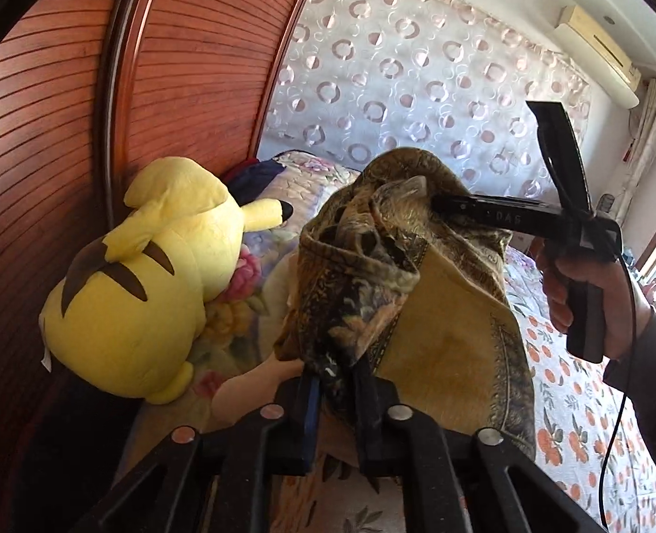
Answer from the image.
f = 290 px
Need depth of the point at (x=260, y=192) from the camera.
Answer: In this image, the depth of the point at (x=260, y=192) is roughly 74.4 cm.
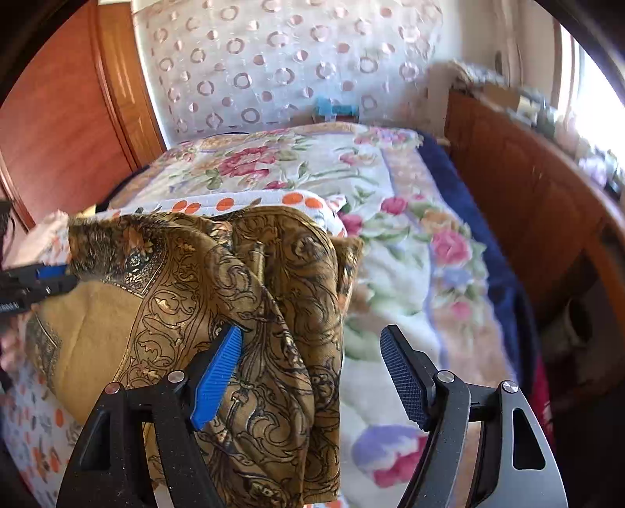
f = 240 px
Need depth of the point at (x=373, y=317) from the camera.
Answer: In this image, the depth of the point at (x=373, y=317) is roughly 43.7 cm.
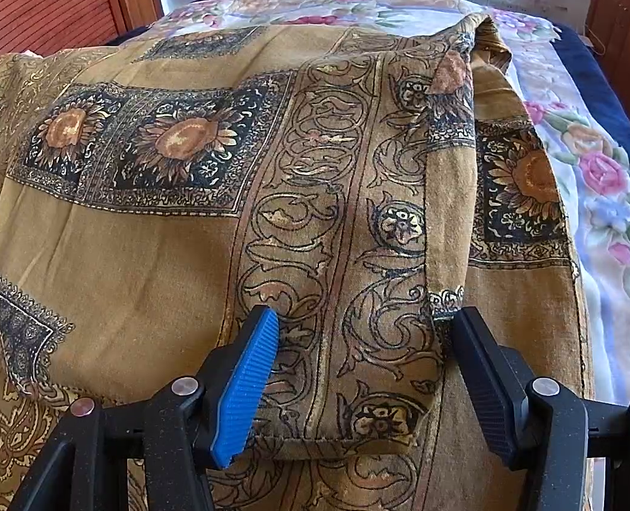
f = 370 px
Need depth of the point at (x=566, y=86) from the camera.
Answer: In this image, the depth of the point at (x=566, y=86) is roughly 66.9 cm.
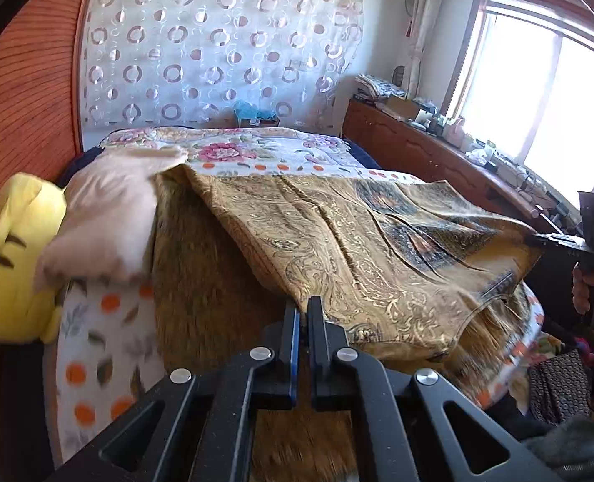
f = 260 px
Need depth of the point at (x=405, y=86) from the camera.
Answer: In this image, the depth of the point at (x=405, y=86) is roughly 182.8 cm.
